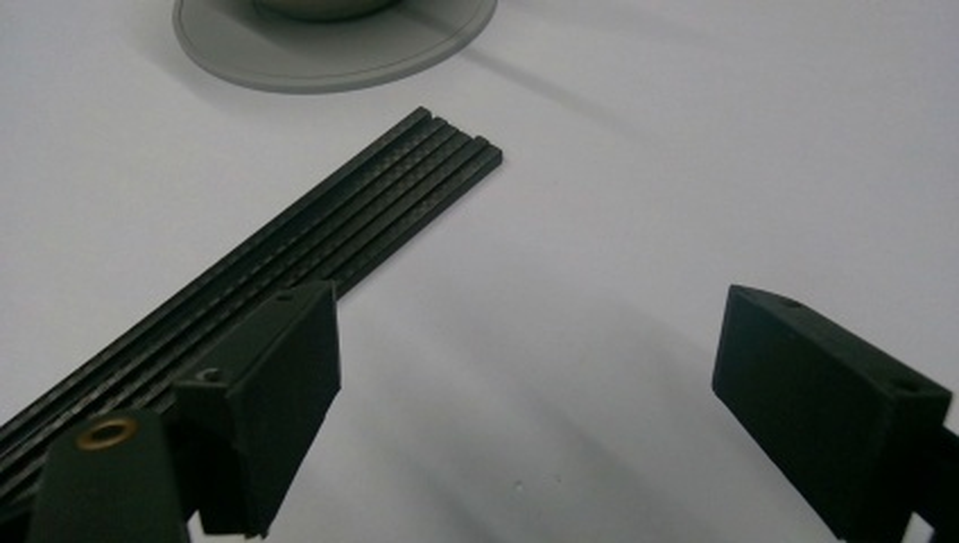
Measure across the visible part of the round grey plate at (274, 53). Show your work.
True span ≈ 12.7 cm
Opposite edges: (182, 46), (462, 46)
Apparent span = 462 - 182 = 280 px
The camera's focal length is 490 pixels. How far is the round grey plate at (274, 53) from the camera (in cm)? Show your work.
Depth = focal length · true span / apparent span = 490 · 12.7 / 280 = 22.2 cm
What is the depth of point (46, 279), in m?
0.157
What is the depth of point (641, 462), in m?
0.125
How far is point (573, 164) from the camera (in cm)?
18.3
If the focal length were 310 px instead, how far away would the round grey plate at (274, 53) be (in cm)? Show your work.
Depth = focal length · true span / apparent span = 310 · 12.7 / 280 = 14.1 cm
